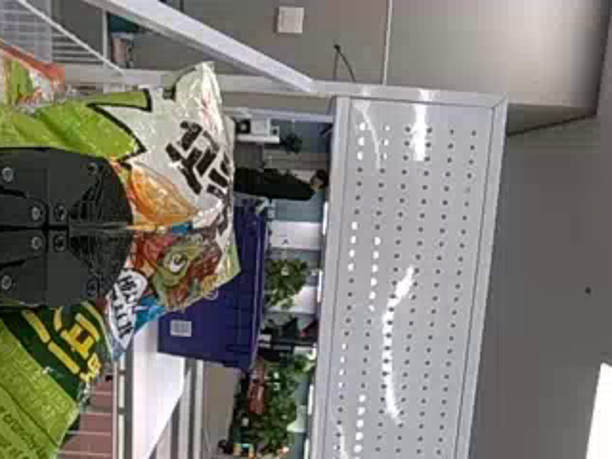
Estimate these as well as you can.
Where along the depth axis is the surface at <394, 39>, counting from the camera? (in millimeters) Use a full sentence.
The estimated depth of the surface at <394, 39> from the camera is 2059 millimeters.

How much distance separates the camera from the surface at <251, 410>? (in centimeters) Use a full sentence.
The distance between the lens and the surface at <251, 410> is 812.4 centimeters.

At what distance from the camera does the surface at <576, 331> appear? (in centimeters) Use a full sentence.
The distance from the camera to the surface at <576, 331> is 207.6 centimeters.

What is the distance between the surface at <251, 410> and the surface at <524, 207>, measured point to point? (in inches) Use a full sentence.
The real-world distance between the surface at <251, 410> and the surface at <524, 207> is approximately 278.1 inches.

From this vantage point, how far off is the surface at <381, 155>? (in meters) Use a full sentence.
The distance from the camera to the surface at <381, 155> is 0.470 meters.

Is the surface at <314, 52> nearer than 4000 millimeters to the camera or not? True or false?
True

